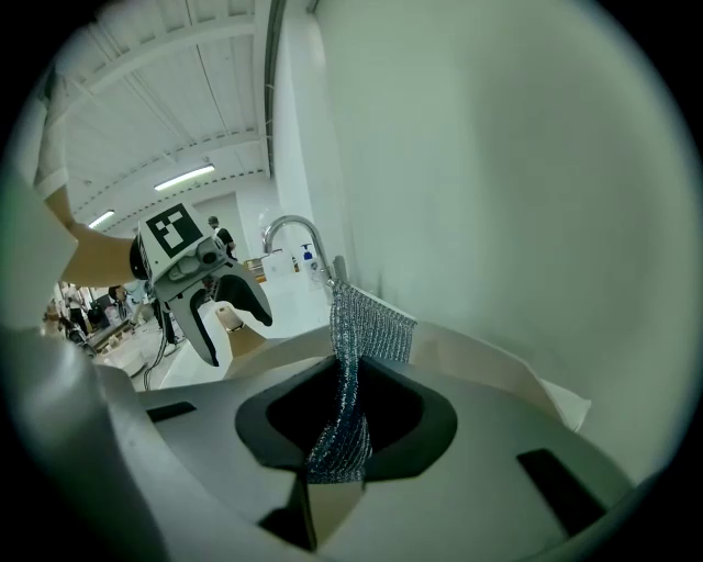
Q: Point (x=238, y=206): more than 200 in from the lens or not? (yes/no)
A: no
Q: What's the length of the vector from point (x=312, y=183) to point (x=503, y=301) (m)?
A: 0.706 m
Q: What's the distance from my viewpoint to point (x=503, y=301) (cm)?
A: 21.8 cm
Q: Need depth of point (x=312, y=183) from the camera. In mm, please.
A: 614 mm
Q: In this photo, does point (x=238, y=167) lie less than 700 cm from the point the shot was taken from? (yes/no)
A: yes
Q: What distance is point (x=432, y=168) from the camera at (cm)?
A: 27.9 cm
